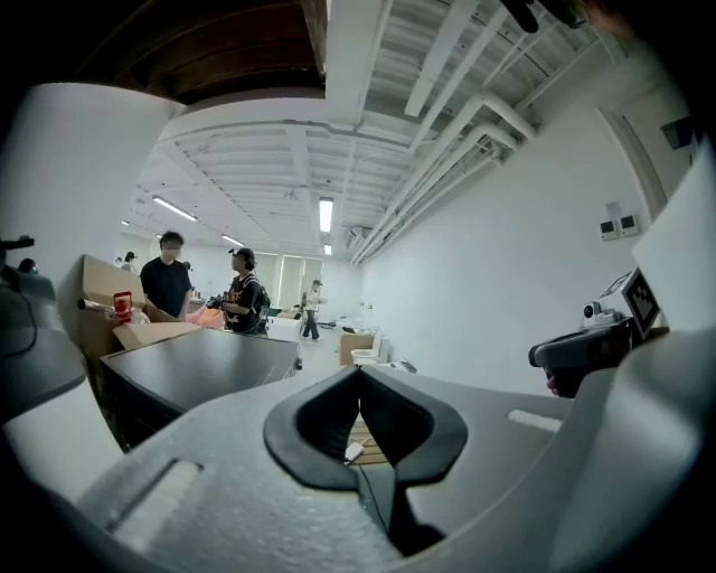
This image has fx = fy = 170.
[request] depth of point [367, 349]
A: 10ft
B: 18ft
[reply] A
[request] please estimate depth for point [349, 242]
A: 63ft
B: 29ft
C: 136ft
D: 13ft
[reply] D
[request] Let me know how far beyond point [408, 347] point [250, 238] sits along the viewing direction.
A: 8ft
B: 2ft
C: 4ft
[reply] A
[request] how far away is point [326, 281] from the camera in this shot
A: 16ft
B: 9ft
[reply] A
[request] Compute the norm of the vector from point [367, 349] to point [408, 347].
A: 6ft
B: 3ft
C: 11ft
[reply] B
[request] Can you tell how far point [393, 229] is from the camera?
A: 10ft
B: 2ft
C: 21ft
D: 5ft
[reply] A
